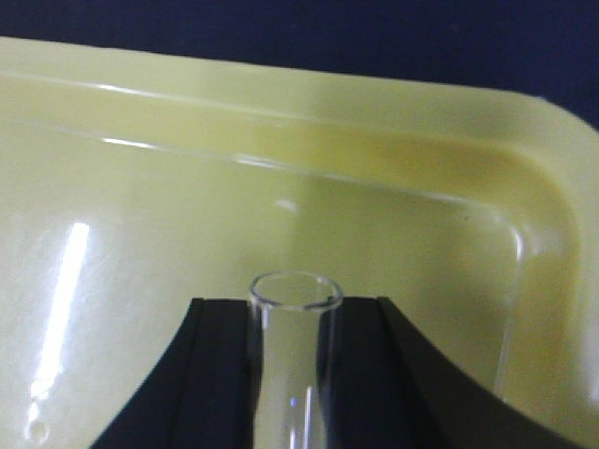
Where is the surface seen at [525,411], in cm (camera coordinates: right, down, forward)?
(5.4, 4.5, 13.0)

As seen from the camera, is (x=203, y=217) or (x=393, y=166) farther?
(x=203, y=217)

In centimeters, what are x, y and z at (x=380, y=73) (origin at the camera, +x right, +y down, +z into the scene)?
(2.5, -4.7, 16.0)

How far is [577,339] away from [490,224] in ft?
0.12

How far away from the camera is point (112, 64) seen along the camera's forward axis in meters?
0.15

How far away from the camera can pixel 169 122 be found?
16.1 cm

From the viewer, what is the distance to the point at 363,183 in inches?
6.08

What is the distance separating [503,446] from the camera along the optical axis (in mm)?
67

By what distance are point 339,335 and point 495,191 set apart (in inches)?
2.34

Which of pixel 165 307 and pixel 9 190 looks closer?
pixel 165 307

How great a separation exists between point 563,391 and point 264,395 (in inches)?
2.50

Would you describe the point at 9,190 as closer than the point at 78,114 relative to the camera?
No

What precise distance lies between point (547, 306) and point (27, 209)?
17.8cm

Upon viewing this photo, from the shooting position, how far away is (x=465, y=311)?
0.472 feet

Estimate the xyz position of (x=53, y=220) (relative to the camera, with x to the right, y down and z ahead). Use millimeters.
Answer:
(-91, -2, 192)

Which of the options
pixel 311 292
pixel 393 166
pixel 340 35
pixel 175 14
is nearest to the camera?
pixel 311 292

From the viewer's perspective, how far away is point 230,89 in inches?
5.54

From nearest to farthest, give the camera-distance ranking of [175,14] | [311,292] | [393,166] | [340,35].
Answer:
1. [311,292]
2. [393,166]
3. [340,35]
4. [175,14]

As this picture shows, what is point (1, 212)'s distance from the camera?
0.20 meters

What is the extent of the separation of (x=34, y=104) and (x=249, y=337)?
13.7 cm

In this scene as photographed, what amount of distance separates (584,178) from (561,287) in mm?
27

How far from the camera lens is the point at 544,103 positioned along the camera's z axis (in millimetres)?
117

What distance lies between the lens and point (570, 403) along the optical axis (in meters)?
0.11
